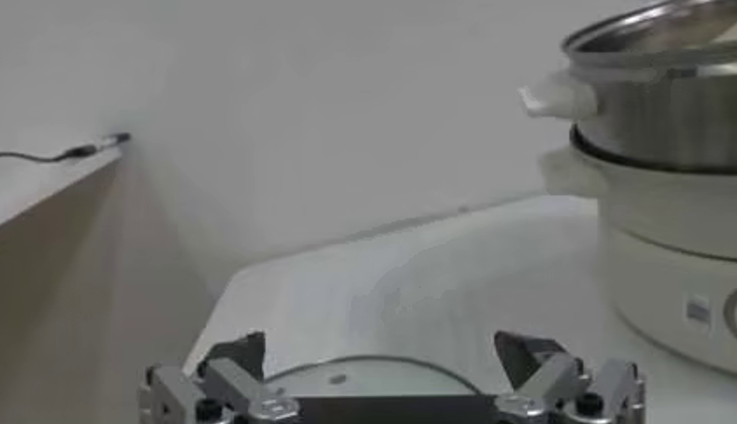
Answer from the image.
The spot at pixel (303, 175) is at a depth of 29.7 in.
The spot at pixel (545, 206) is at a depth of 28.2 in.
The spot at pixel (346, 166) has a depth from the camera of 29.5 in.
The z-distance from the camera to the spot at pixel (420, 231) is 29.4 in.
